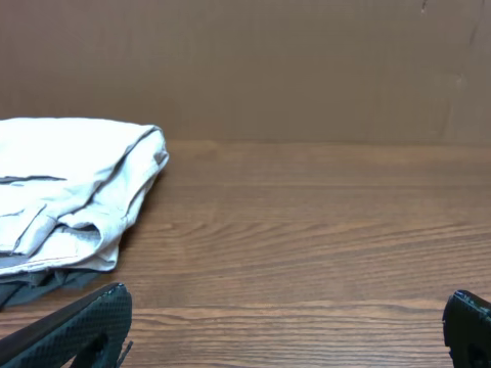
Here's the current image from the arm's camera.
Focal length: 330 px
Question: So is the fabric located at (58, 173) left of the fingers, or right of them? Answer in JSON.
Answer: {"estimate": "left"}

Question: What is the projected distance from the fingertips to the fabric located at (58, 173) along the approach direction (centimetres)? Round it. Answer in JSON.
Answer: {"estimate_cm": 25}

